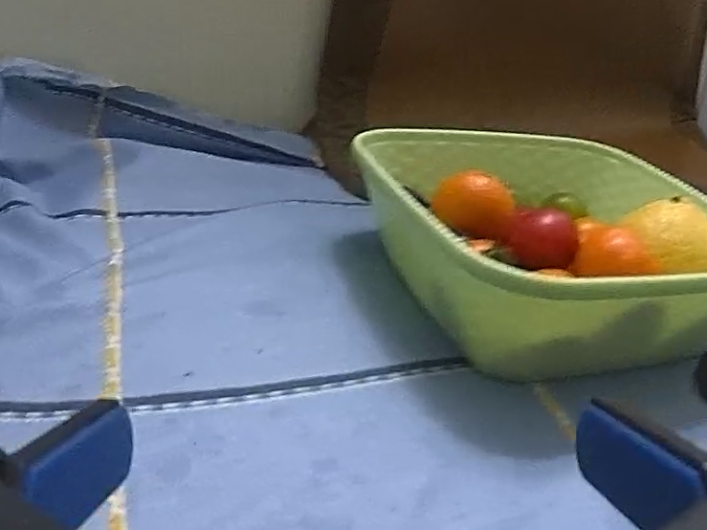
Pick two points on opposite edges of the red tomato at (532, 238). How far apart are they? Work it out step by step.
Actual size ≈ 2.9 cm
Opposite edges: (504, 238), (578, 238)
Size in pixels = 578 − 504 = 74 px
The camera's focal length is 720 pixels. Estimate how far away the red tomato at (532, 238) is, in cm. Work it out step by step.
Distance from the camera = focal length × actual size ÷ size in pixels = 720 × 2.9 ÷ 74 = 28.2 cm
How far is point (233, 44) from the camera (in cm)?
46.8
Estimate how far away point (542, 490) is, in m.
0.214
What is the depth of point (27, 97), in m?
0.414
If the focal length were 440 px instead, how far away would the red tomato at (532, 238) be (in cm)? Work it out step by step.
Distance from the camera = focal length × actual size ÷ size in pixels = 440 × 2.9 ÷ 74 = 17.2 cm
